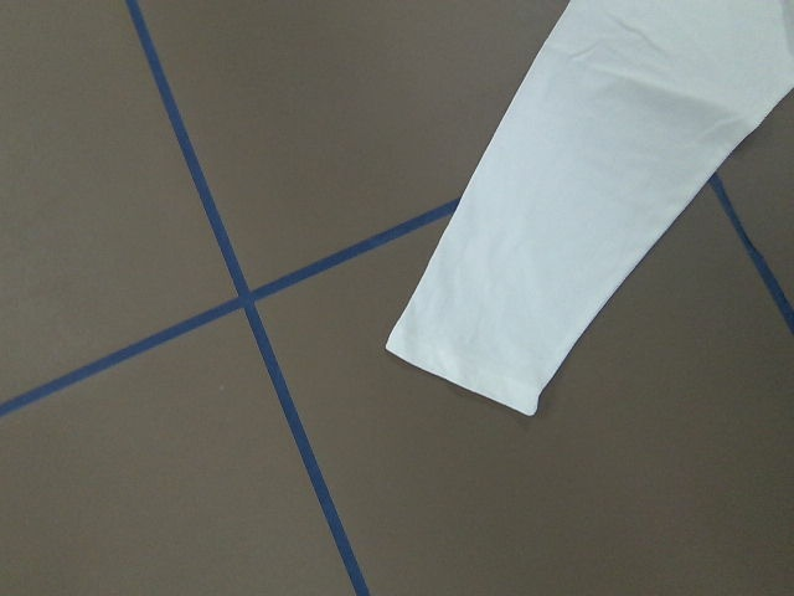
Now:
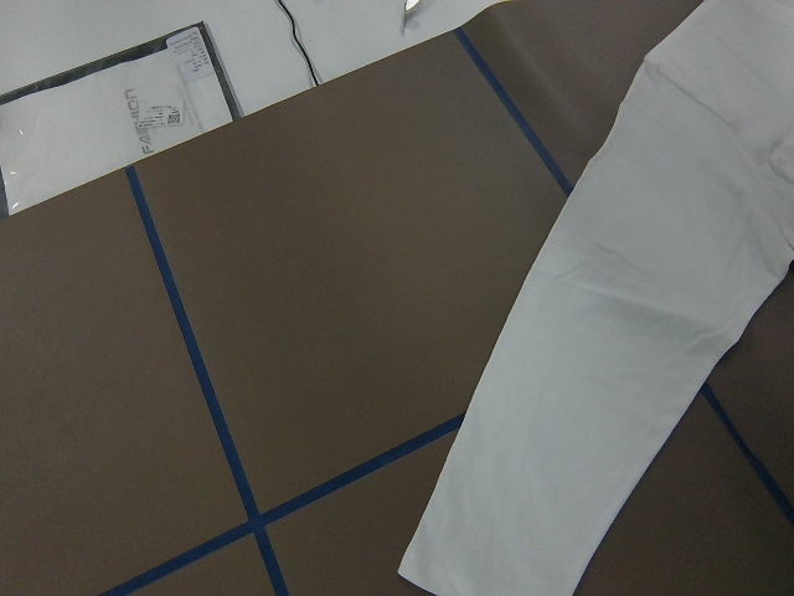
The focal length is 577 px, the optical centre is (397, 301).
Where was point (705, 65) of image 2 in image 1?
out of view
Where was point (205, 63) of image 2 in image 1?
out of view
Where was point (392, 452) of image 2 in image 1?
[384, 235]
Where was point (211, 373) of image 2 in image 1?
[195, 151]
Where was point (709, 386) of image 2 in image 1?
[718, 177]
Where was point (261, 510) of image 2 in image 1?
[250, 288]
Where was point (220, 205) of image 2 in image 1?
out of view
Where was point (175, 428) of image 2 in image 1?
[160, 206]
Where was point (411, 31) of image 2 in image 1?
out of view
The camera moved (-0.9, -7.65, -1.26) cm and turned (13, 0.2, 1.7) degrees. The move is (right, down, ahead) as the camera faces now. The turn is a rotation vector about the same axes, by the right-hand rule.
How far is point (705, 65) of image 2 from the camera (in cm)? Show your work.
Same point in image 1: out of view, so can't triangulate
Estimated depth ≈ 63.0 cm
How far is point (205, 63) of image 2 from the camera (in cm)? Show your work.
Same point in image 1: out of view, so can't triangulate
Estimated depth ≈ 80.1 cm
